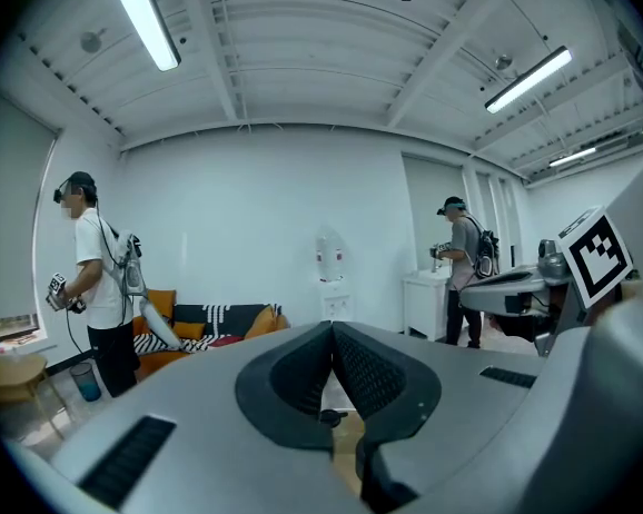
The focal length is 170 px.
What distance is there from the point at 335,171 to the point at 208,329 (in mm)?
2232

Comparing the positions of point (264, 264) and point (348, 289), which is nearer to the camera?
point (348, 289)

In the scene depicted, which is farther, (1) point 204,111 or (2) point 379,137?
(2) point 379,137

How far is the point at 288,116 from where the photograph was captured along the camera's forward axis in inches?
61.17

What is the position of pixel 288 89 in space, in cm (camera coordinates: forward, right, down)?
(130.6, -38.4, -182.3)

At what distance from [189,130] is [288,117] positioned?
1.29 meters

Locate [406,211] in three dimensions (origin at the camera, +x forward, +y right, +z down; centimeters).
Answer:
(195.0, 109.6, -56.8)

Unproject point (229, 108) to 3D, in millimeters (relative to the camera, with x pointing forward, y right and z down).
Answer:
(1268, -1014, -1565)

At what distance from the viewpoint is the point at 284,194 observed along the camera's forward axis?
1739 mm

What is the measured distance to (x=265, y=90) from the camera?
1279 mm

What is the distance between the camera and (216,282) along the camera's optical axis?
64.40 inches

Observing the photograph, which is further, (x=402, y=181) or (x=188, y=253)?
(x=402, y=181)

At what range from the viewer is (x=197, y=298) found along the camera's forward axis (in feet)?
5.26

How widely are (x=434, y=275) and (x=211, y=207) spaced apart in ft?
8.74

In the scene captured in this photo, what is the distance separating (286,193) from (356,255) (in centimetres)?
104.5

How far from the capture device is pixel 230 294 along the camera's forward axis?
1.66 meters

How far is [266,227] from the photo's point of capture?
5.617 feet

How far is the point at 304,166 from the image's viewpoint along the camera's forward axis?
1770 millimetres

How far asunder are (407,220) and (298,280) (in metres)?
1.53

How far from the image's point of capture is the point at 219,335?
1.49 metres

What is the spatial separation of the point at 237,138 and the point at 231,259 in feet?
4.88
